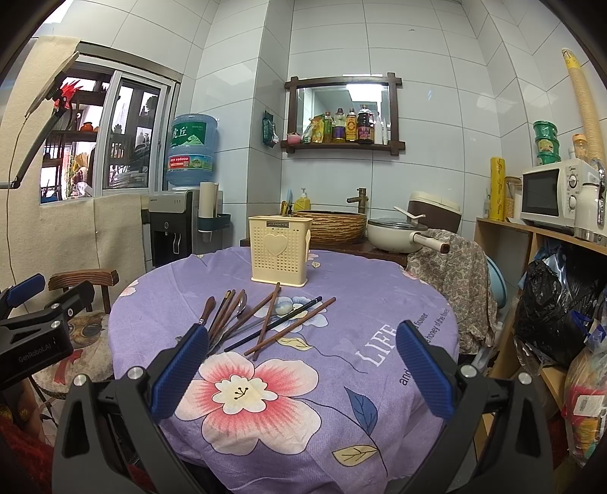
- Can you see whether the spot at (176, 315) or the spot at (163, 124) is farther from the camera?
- The more distant is the spot at (163, 124).
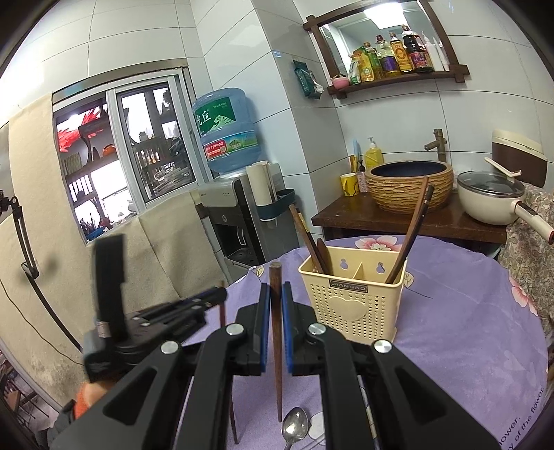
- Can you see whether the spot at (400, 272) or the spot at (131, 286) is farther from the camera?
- The more distant is the spot at (131, 286).
